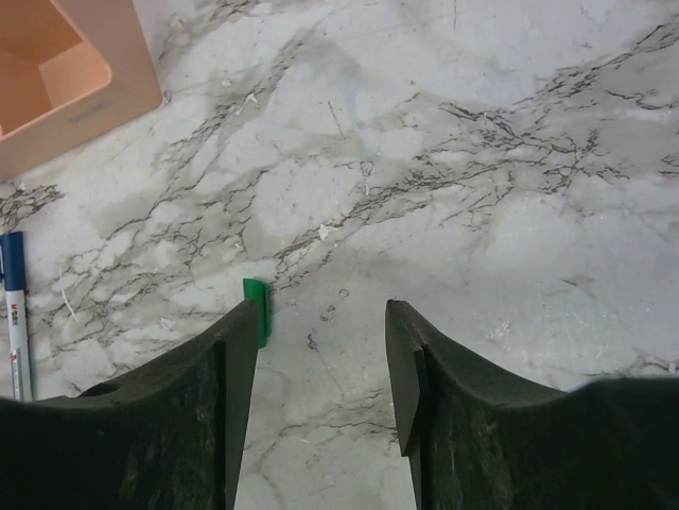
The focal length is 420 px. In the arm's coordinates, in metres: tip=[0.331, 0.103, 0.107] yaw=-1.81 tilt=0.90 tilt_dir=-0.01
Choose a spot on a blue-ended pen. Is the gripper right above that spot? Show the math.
Blue-ended pen: at (13, 268)
Going straight down, the gripper lands at: (371, 287)
Error right in the picture ≈ -0.250 m
Error up in the picture ≈ 0.010 m
Picture right, in the arm's axes = (cos(yaw), sin(yaw)) = (cos(-1.81), sin(-1.81)) = (-0.237, -0.972)
Picture up, in the arm's axes = (-sin(yaw), cos(yaw)) = (0.972, -0.237)
Move = error right × picture right + error up × picture up = -0.250 × (-0.237, -0.972) + 0.010 × (0.972, -0.237) = (0.069, 0.241) m
Goal = tip + move = (0.331, 0.103) + (0.069, 0.241) = (0.400, 0.344) m
Length of the move = √(0.069² + 0.241²) = 0.251 m
Lined up (within 0.02 m)? 0.251 ≥ 0.02, so no
